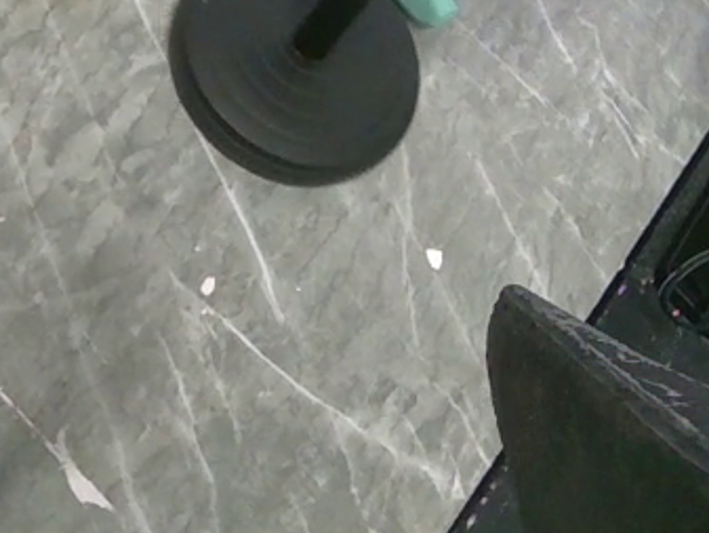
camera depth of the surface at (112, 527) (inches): 12.2
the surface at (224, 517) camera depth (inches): 13.0
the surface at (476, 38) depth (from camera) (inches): 18.1
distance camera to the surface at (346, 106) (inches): 15.4
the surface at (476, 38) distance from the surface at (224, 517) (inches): 10.5
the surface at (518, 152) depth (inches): 17.6
